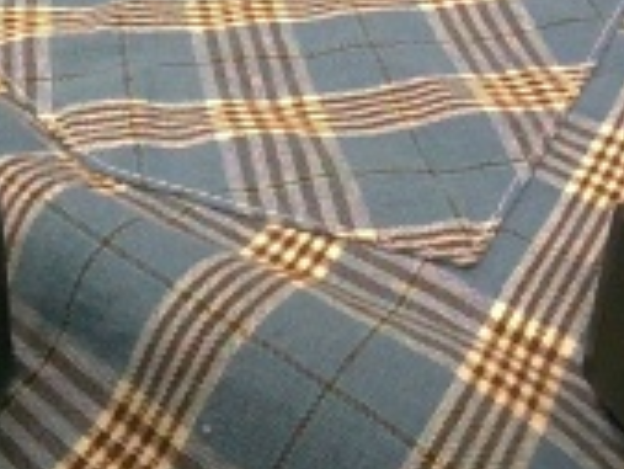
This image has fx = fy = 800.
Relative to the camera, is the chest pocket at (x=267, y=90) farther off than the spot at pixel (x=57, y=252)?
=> yes
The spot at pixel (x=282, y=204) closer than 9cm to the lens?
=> no
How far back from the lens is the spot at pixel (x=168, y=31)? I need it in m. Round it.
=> 0.17m
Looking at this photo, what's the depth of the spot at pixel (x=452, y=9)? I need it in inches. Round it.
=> 7in
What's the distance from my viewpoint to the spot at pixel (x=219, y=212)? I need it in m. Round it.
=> 0.14m
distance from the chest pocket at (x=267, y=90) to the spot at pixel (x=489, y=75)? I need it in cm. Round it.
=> 5cm
